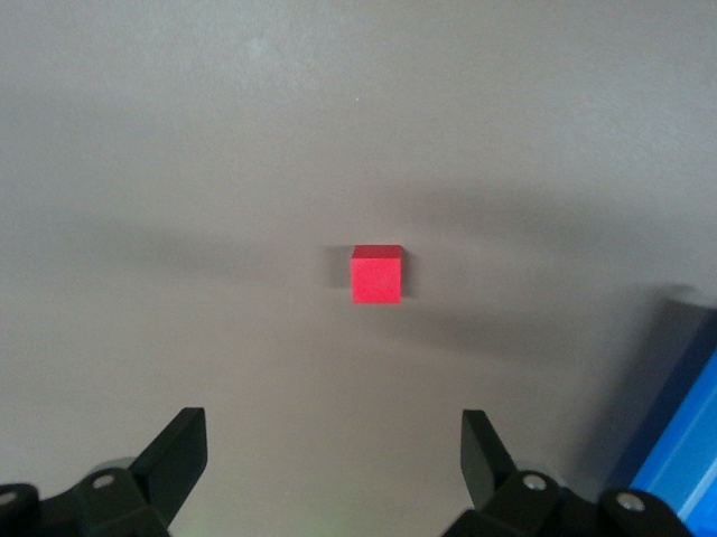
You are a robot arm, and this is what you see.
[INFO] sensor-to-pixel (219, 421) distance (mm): 402
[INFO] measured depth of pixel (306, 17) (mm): 286
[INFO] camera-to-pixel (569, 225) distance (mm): 316
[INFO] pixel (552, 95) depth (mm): 289
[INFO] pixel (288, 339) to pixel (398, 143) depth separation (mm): 59
